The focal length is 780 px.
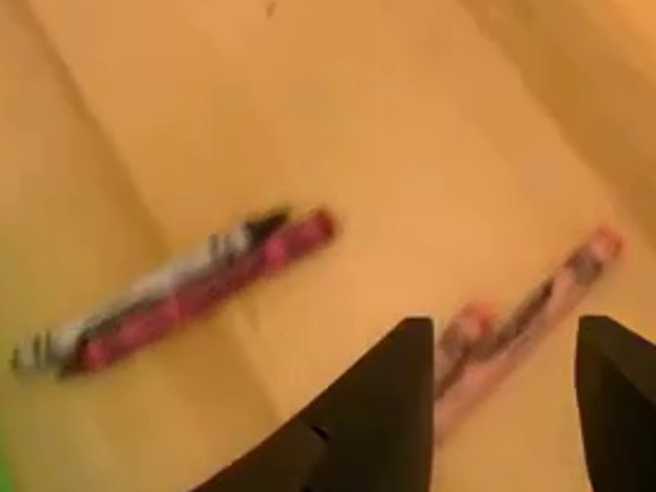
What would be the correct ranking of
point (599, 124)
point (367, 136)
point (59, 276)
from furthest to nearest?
1. point (59, 276)
2. point (367, 136)
3. point (599, 124)

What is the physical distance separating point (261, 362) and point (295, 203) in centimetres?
4.6

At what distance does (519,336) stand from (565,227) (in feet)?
0.103

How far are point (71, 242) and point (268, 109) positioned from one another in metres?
0.072

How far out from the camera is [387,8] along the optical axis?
23.0 cm

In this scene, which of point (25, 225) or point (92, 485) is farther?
point (25, 225)

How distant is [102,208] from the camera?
0.248m

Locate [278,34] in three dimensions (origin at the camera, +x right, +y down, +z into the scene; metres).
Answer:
(-0.014, -0.064, 0.240)

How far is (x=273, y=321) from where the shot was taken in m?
0.225

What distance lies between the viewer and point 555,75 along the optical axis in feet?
0.693

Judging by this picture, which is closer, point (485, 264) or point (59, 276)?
point (485, 264)

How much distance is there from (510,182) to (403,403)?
143mm

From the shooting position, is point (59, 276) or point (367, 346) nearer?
point (367, 346)

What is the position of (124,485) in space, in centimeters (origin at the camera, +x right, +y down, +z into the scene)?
(-5.5, 6.7, 23.1)

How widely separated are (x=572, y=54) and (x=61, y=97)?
6.28 inches

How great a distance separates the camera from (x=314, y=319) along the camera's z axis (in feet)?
0.727

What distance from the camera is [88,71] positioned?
0.258 metres

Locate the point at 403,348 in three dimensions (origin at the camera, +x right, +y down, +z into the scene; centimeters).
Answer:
(0.9, 1.2, 9.3)

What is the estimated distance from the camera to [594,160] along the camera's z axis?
0.670 ft

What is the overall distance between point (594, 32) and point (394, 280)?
0.090 m

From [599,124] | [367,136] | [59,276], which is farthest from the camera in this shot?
[59,276]

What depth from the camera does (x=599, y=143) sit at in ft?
0.671

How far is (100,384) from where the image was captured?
23.8cm
